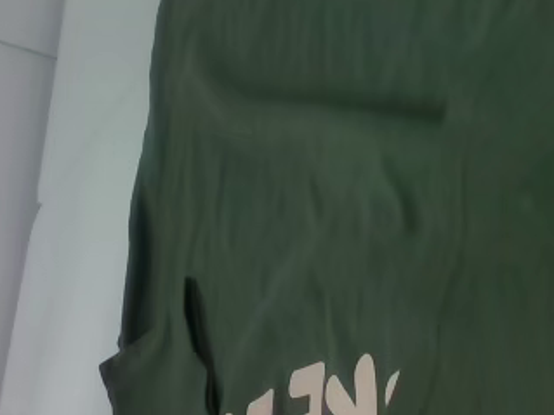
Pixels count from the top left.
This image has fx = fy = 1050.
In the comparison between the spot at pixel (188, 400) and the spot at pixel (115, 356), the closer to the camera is the spot at pixel (188, 400).
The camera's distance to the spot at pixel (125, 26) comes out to 88.9 cm.
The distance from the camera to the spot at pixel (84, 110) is 96.8 cm.
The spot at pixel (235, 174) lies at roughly 56.0 cm from the camera.
